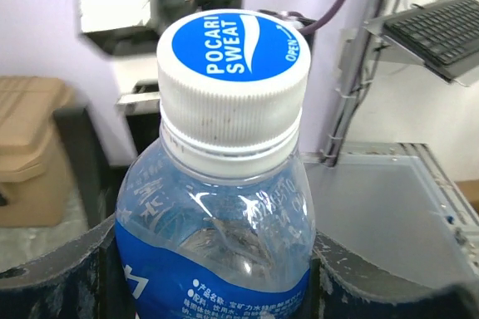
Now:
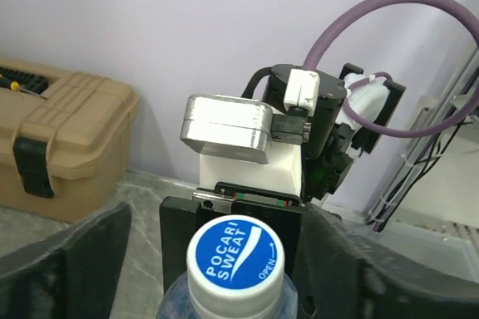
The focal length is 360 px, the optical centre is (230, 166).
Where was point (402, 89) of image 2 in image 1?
[314, 22]
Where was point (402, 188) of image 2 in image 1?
[343, 121]
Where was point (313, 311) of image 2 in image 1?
moved
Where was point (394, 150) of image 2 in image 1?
[329, 87]
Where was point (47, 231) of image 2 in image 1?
[14, 239]
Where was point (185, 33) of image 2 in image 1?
hidden
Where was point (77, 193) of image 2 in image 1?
[31, 194]
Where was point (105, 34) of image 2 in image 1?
[20, 32]
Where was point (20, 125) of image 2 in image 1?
out of view
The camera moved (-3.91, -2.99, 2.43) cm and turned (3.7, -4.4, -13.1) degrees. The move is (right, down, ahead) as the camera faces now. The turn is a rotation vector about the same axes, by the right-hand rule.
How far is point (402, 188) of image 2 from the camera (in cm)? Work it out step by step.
Match in image 1: (343, 121)
Lens distortion: small
Corrected for the turn = (343, 121) rotated by (-3.7, 4.4, 13.1) degrees = (378, 174)
Disparity in x = 378 - 402 = -24 px
Pixels from centre = 378 - 230 = 148 px
Depth = (focal length * move right - pixels from centre * move ahead) / disparity = (360 * (-3.91) - 148 * 2.43) / (-24) = (-1407.6 - 359.64) / (-24) = -1767.24 / (-24) = 73.6 cm
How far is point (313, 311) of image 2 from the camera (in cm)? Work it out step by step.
Match in image 1: it moved, so can't triangulate
Estimated depth ≈ 18.7 cm
